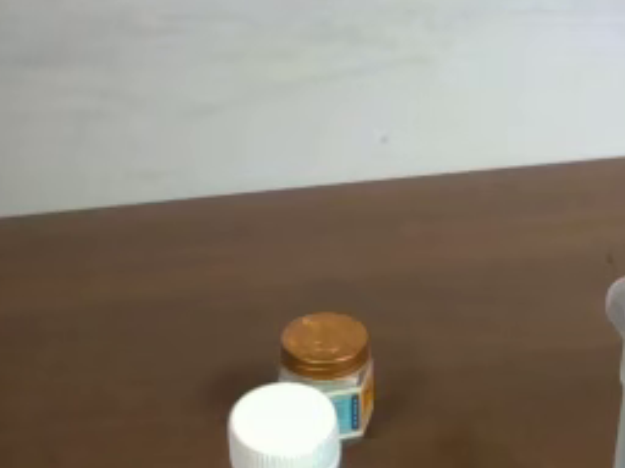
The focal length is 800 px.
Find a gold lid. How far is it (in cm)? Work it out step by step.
Position in the image: (325, 349)
Edges: (281, 346), (367, 346)
Size in the image = 367 - 281 = 86 px
Actual size ≈ 3.8 cm
Depth = focal length · actual size / size in the image = 800 · 3.8 / 86 = 35.3 cm
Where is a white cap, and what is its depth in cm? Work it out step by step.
Position in the image: (281, 430)
Edges: (230, 444), (338, 444)
Size in the image = 338 - 230 = 108 px
Actual size ≈ 2.9 cm
Depth = focal length · actual size / size in the image = 800 · 2.9 / 108 = 21.5 cm
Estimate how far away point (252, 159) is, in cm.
62.1
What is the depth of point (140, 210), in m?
0.614
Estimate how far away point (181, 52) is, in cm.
57.5
